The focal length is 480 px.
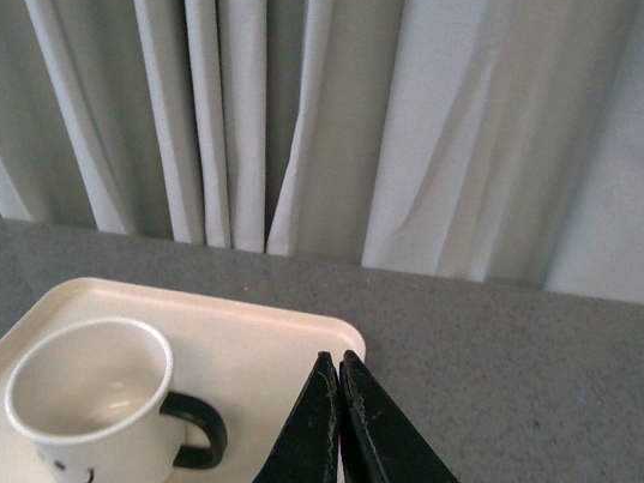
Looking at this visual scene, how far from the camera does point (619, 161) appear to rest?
1.317 feet

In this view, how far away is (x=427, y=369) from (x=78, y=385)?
0.897 feet

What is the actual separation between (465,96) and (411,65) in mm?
48

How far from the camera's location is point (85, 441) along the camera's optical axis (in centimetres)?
24.0

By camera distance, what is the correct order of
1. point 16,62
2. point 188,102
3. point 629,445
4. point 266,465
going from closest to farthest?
point 266,465, point 629,445, point 188,102, point 16,62

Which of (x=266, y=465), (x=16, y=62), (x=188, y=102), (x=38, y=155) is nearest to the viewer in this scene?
(x=266, y=465)

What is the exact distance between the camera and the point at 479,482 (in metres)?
0.321

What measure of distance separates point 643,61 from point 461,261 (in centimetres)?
22.3

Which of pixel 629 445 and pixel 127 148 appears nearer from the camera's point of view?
pixel 629 445

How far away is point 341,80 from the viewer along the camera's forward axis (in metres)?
0.417

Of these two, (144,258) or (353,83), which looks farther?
(144,258)

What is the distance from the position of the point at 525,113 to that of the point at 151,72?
1.059 feet

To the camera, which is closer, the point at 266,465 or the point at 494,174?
the point at 266,465

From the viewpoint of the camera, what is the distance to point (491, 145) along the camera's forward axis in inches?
16.20

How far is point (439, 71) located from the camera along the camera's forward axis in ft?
1.204

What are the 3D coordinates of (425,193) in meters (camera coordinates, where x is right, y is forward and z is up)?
(0.093, 0.440, 0.043)

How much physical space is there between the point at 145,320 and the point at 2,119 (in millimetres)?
281

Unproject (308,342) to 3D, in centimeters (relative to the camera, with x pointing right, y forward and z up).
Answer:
(-1.2, 42.8, -9.1)

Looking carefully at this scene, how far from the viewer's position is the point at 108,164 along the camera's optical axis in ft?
1.671

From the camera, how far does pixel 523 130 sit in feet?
1.326

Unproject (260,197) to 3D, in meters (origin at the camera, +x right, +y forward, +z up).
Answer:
(-0.064, 0.493, 0.046)

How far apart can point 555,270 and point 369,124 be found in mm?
240

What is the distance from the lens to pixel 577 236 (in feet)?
1.495
